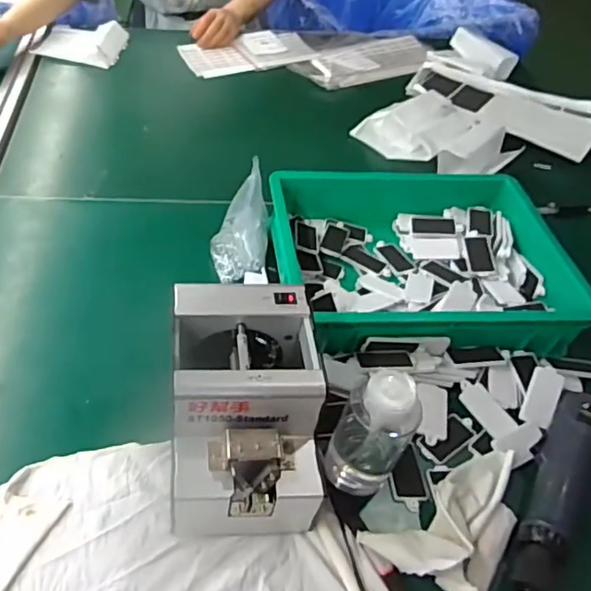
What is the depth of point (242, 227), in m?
0.72
